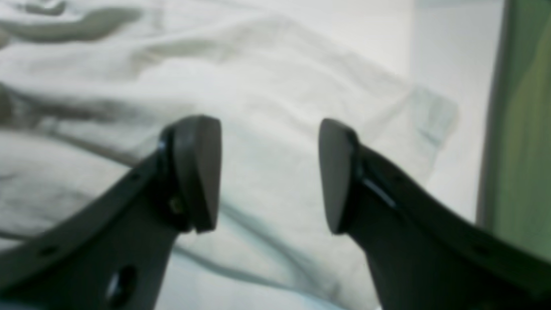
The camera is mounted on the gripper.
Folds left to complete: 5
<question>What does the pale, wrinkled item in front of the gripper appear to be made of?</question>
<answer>Soft fabric</answer>
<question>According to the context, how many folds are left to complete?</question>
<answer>There are 5 folds left to complete.</answer>
<question>Report the point-to-point distance between the spot at [298, 126] and the spot at pixel [280, 170]. Roughly is fine. Reply in plain English.</question>
<answer>Just about 0.04 meters.</answer>
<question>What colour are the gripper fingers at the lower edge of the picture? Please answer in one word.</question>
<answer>Black</answer>
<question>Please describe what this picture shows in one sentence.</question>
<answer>A pair of gripper fingers is positioned above a pale, wrinkled piece of cloth lying on a light surface, with a green strip along the right side.</answer>
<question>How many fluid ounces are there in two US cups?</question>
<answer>There are 16 US fluid ounces in two US cups.</answer>
<question>Tell me which of the spot at pixel [508, 160] and the spot at pixel [19, 123] sits nearer to the lens. Reply in plain English.</question>
<answer>The spot at pixel [19, 123].</answer>
